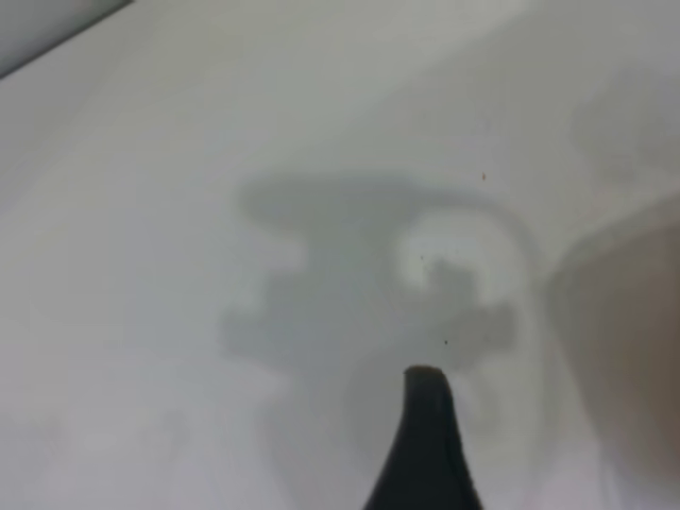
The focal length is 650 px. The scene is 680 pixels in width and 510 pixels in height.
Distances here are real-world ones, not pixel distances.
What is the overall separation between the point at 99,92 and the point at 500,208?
23.8 centimetres

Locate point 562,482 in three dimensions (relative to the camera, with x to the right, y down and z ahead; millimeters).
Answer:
(120, 123, 368)

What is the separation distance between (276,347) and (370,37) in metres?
0.184

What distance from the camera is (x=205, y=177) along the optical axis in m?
0.372

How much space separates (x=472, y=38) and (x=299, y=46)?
0.319 ft

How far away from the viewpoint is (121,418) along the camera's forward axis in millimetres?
375

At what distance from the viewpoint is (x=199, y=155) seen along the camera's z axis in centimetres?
37.2

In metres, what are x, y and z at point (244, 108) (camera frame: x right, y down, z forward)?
(-0.058, -0.088, 0.371)

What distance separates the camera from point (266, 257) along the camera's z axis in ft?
1.217

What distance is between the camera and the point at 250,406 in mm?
372

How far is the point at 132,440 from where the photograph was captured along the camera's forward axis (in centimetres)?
37.5

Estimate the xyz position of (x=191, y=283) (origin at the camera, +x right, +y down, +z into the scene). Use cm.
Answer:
(-8.9, 1.2, 37.2)

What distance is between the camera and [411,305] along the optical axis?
14.50 inches

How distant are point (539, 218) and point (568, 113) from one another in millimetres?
61

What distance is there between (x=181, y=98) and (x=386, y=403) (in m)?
0.209

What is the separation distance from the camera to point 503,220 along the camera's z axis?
1.201 ft

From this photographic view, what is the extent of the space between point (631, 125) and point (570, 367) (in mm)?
138

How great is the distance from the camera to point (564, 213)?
365mm
